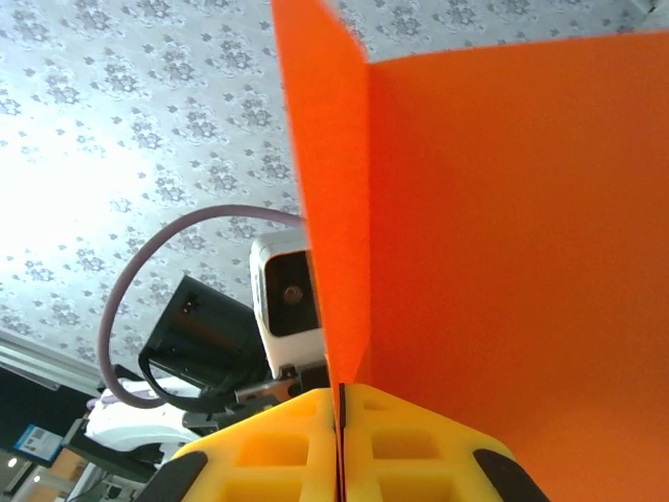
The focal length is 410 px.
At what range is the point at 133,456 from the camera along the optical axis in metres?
0.436

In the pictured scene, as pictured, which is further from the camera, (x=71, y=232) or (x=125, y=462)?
(x=71, y=232)

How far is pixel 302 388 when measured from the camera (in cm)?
19.3

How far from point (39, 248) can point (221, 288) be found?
301 millimetres

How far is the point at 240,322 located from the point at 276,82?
0.464 meters

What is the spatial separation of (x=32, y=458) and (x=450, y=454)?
3.153ft

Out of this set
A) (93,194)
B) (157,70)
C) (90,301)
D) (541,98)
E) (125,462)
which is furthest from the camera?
(90,301)

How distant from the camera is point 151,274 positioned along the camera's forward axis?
2.204 feet

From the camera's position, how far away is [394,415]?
74 millimetres

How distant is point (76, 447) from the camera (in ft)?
1.322

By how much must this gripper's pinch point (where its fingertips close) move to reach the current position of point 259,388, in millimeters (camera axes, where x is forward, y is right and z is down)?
(103, -38, 30)

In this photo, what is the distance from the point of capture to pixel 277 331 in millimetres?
192

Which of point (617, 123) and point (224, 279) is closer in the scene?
point (617, 123)

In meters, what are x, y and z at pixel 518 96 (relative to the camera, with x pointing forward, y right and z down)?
(0.139, 0.063, -0.053)

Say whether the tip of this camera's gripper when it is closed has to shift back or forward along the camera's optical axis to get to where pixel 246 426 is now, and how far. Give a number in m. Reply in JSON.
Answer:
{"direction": "back", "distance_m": 0.021}

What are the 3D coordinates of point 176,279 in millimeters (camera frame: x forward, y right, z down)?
(676, -265, 47)

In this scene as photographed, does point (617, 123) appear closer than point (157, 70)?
Yes

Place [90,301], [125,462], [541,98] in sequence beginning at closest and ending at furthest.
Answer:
[541,98] < [125,462] < [90,301]

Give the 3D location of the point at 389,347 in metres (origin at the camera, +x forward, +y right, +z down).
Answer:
(0.151, 0.020, 0.036)

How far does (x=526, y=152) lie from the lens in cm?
14.2

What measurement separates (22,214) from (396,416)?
2.523 feet

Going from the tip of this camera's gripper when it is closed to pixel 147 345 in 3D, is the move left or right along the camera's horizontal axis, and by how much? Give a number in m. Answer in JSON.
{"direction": "left", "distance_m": 0.110}

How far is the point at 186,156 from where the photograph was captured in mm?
631

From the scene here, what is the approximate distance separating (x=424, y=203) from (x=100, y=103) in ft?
2.055

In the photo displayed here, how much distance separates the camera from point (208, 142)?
62.7cm

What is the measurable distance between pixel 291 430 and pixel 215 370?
19.2 cm

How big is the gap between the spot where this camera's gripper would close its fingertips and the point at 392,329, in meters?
0.060
